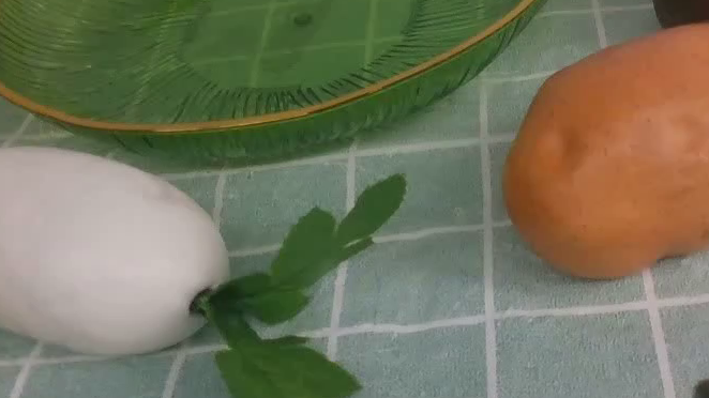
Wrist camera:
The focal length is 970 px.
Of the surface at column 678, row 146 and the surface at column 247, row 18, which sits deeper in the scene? the surface at column 247, row 18
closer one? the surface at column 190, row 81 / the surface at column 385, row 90 the surface at column 385, row 90
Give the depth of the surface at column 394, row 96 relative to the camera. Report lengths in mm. approximately 334 millimetres
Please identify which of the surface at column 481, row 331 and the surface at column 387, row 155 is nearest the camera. the surface at column 481, row 331
